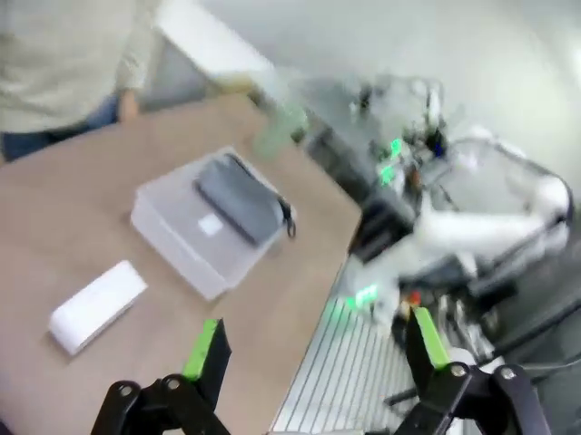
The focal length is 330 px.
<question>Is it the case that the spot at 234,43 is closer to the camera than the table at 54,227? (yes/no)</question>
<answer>no</answer>
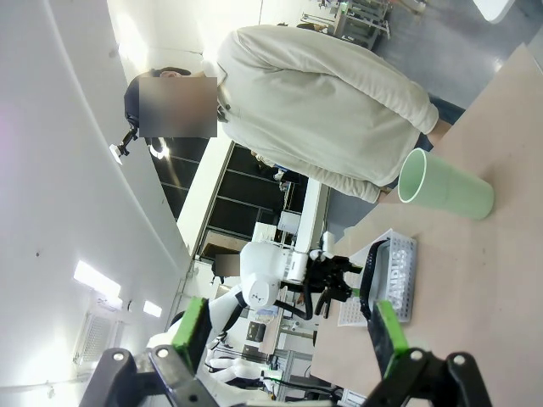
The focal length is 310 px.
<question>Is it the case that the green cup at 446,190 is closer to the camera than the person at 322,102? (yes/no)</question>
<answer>yes</answer>
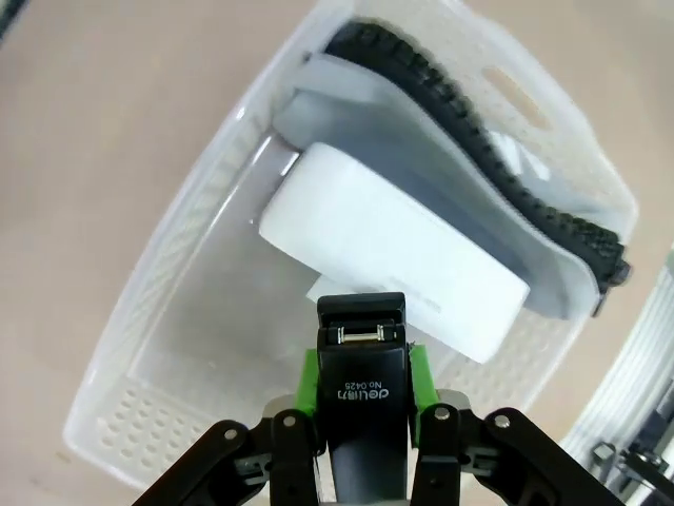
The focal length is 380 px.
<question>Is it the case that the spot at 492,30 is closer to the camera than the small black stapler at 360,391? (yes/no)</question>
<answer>no</answer>
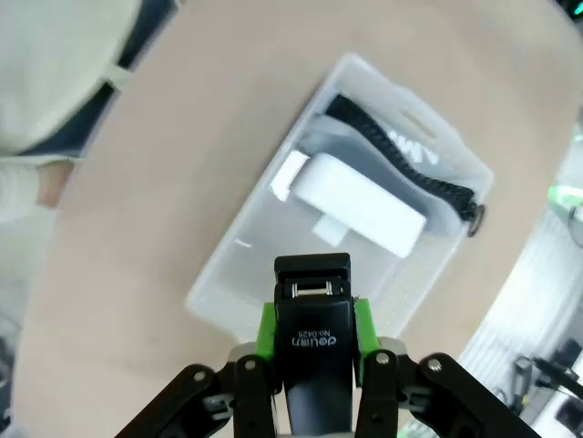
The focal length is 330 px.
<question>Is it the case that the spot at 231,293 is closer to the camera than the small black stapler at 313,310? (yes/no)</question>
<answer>no</answer>
